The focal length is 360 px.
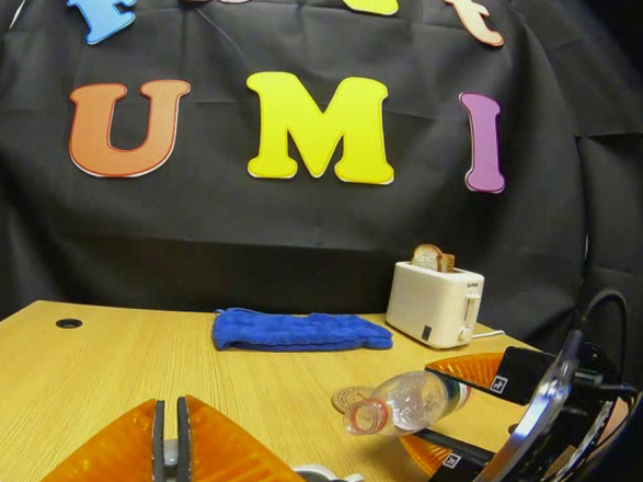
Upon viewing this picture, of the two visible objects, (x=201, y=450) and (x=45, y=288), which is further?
(x=45, y=288)

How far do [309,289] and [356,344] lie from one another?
0.212 meters

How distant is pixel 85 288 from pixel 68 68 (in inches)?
27.46

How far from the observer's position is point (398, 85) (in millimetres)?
814

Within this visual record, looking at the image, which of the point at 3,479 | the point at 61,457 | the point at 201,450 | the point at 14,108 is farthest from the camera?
the point at 14,108

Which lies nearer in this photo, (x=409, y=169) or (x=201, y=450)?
(x=201, y=450)

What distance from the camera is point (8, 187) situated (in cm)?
61.0

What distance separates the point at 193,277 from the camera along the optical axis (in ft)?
2.389

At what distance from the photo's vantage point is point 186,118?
73.2cm

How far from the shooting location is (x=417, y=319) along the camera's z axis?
689mm

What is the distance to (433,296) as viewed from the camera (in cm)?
65.8

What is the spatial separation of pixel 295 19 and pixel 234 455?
1.018 meters

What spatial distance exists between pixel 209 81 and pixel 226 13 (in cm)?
25.7

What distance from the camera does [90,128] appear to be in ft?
2.224

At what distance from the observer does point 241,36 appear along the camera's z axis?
2.470 ft

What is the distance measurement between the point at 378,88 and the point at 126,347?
2.786ft

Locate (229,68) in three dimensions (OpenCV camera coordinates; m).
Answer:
(-0.182, -0.484, 0.751)

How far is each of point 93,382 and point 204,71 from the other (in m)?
0.808

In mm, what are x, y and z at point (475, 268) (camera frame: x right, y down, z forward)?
(429, 74, 882)

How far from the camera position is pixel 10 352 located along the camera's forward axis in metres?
0.337

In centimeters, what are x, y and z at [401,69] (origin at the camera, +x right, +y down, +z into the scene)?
(26.1, -49.4, 82.0)

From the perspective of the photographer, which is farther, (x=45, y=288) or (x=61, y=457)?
(x=45, y=288)

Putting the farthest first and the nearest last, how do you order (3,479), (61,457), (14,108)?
(14,108), (61,457), (3,479)
